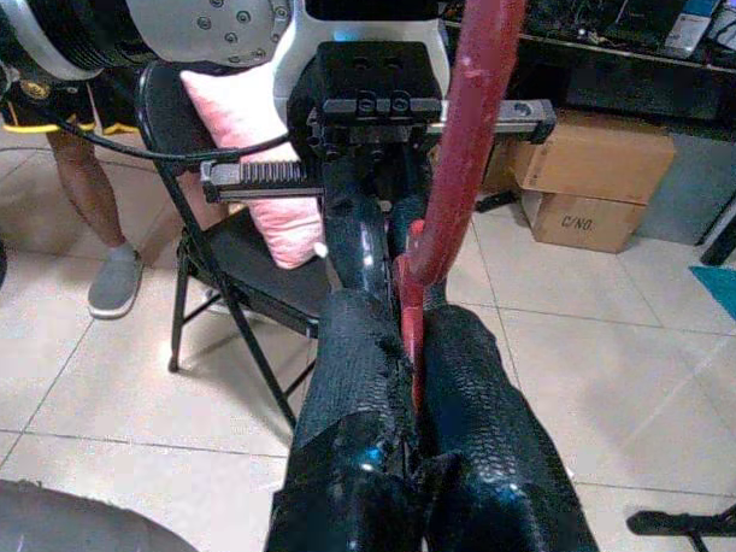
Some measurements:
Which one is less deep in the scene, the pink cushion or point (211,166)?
point (211,166)

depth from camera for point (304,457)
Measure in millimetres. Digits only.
61

